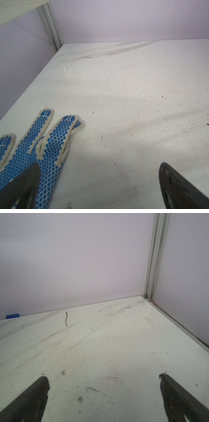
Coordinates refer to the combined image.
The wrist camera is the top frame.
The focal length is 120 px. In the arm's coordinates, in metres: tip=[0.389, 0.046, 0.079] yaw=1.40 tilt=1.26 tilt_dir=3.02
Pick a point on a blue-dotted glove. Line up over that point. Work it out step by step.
Blue-dotted glove: at (21, 155)
Going straight down, the gripper lands at: (106, 189)
Gap right in the picture ≈ -0.121 m
Gap up in the picture ≈ 0.041 m
Picture right, in the arm's axes = (cos(yaw), sin(yaw)) = (cos(1.40), sin(1.40)) = (0.170, 0.985)
Picture up, in the arm's axes = (-sin(yaw), cos(yaw)) = (-0.985, 0.170)
Move = gap right × picture right + gap up × picture up = -0.121 × (0.170, 0.985) + 0.041 × (-0.985, 0.170) = (-0.061, -0.112) m
Target = tip + move = (0.389, 0.046) + (-0.061, -0.112) = (0.328, -0.066) m
Distance to move = √((-0.061)² + (-0.112)²) = 0.128 m
Lined up before the move (within 0.02 m)? 0.128 ≥ 0.02, so no
